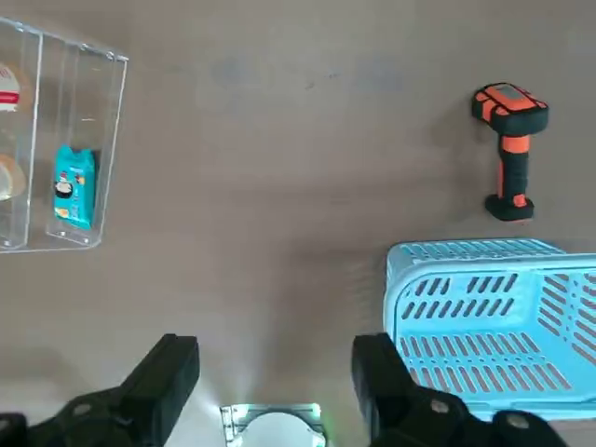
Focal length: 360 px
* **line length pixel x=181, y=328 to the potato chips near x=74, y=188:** 30 cm
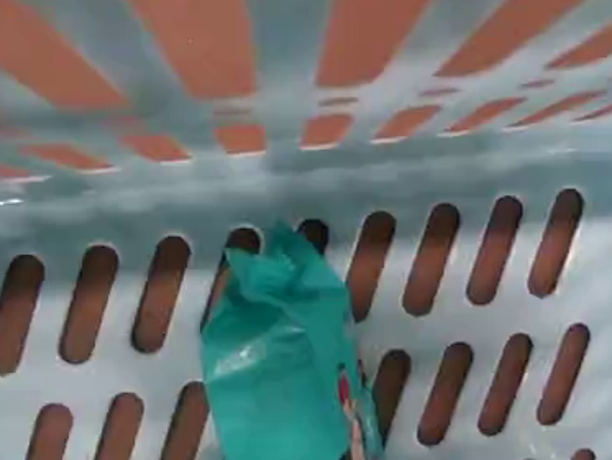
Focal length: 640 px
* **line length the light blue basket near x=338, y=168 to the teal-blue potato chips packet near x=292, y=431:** 8 cm
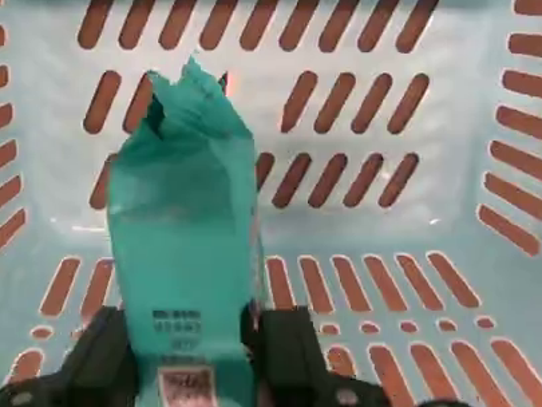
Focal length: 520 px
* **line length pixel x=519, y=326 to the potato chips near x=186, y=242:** 20 cm
